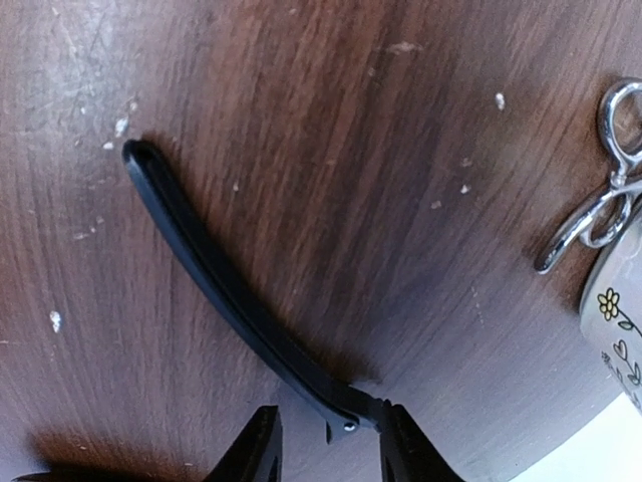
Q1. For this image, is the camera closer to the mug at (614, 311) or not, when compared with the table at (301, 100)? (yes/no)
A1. no

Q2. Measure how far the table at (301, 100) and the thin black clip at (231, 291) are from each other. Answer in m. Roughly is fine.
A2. approximately 0.04 metres

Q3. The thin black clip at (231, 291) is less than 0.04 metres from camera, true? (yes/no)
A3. no

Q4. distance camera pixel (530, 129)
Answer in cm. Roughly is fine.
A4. approximately 7 centimetres

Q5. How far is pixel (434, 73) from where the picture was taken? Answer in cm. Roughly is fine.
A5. approximately 6 centimetres

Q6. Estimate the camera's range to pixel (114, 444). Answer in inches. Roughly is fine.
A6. approximately 5 inches

